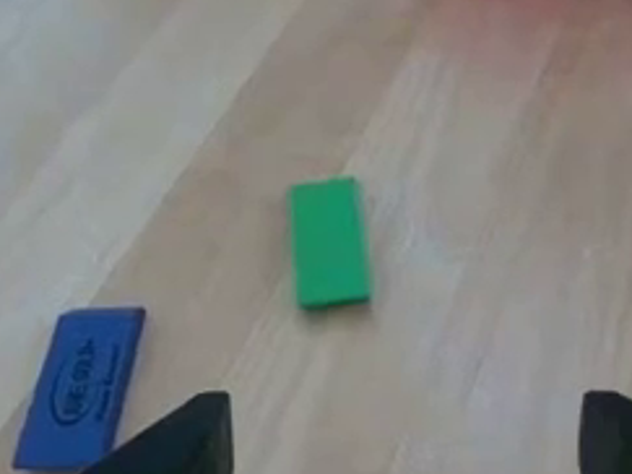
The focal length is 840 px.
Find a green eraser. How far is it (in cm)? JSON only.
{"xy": [323, 240], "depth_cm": 22.6}
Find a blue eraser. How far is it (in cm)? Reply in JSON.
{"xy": [81, 384], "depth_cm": 20.4}
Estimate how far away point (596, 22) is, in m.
0.283
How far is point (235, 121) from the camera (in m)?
0.271
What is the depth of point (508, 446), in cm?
18.8
